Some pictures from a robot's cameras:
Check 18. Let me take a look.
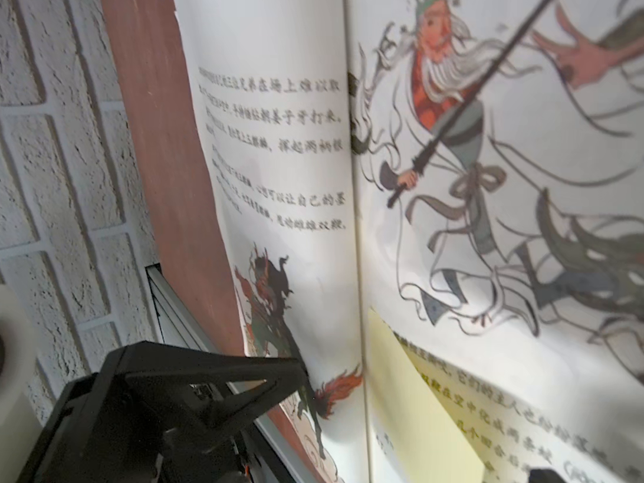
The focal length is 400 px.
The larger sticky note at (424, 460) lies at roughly 15cm from the camera.
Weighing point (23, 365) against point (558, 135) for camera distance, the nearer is point (558, 135).
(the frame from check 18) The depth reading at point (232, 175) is 18cm.
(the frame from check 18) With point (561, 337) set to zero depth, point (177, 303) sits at 42cm.
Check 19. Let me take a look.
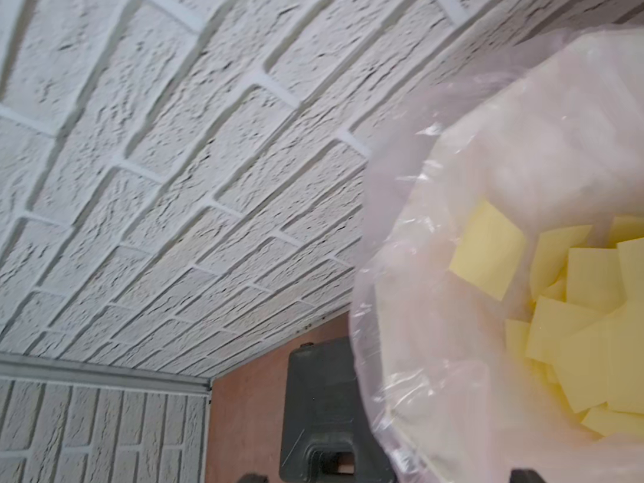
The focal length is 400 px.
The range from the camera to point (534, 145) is 23cm.
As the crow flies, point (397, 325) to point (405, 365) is 2cm.
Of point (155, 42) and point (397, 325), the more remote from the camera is point (155, 42).
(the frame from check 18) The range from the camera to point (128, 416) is 19cm.
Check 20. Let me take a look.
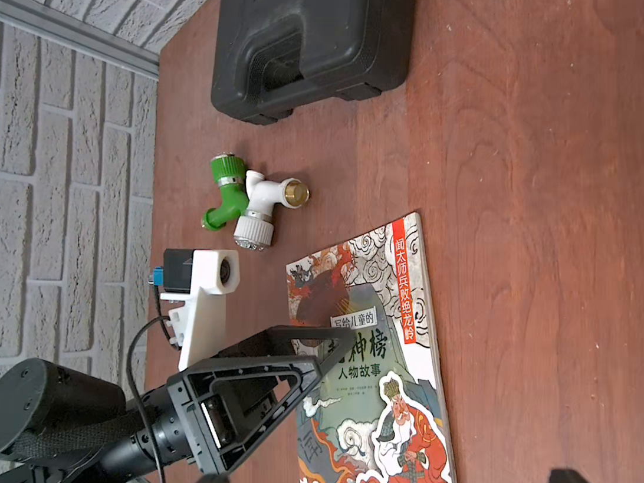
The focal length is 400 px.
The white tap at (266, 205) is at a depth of 45cm.
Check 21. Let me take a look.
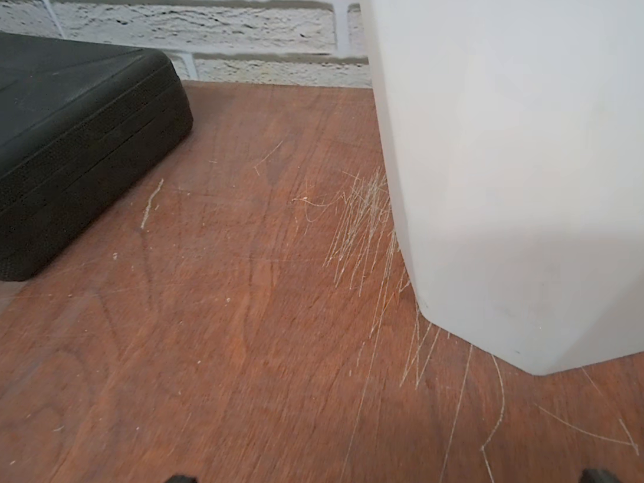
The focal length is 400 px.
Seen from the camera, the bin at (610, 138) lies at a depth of 9cm.
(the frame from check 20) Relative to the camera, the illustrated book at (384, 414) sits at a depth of 31cm.
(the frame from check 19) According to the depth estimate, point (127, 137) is 41cm from the camera.
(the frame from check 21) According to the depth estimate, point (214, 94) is 43cm from the camera.
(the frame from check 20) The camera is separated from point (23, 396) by 29cm.
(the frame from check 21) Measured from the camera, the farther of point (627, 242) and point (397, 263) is point (397, 263).
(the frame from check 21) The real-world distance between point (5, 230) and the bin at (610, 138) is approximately 29cm.
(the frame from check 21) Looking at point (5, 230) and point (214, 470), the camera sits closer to point (214, 470).
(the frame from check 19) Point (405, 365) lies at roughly 21cm from the camera.
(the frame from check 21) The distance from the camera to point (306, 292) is 23cm.
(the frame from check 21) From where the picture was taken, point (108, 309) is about 25cm away.
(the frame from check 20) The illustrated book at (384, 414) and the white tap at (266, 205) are 24cm apart.
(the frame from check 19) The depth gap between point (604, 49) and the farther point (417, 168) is 6cm.
